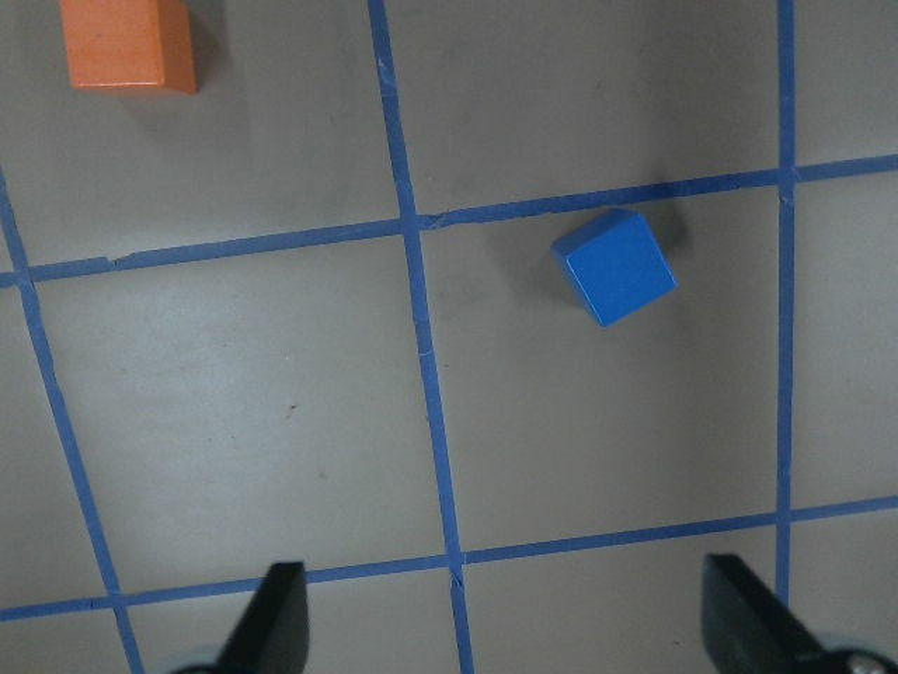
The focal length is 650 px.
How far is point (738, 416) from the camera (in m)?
0.45
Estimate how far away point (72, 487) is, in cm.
44.6
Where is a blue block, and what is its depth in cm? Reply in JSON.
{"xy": [613, 267], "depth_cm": 36.5}
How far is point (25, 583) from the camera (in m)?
0.46
